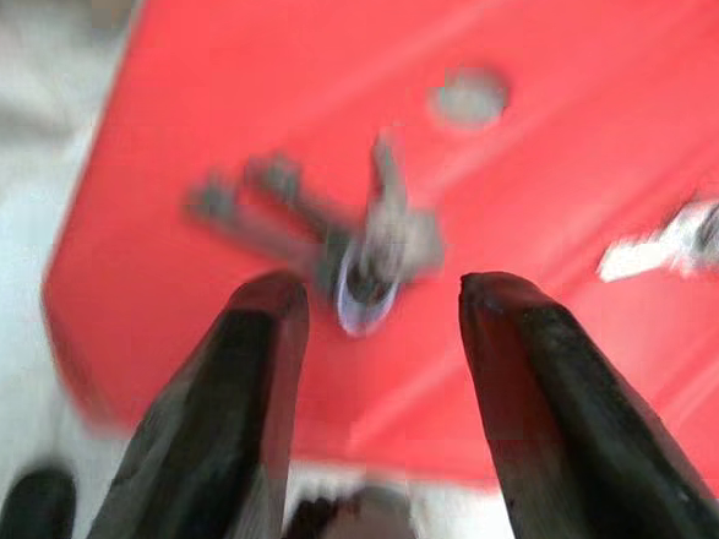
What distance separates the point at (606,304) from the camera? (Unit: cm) Looks like 14.6 cm.
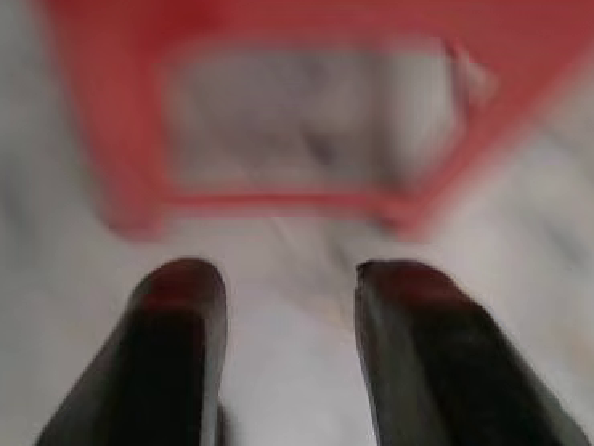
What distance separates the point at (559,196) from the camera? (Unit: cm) Looks like 74.1 cm.
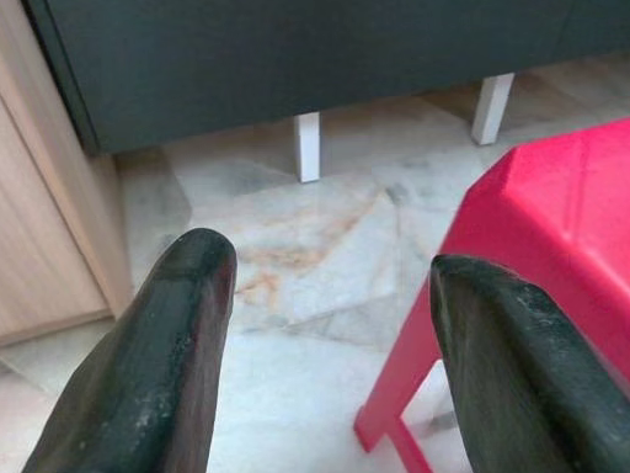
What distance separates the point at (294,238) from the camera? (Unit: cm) Looks like 88.3 cm.
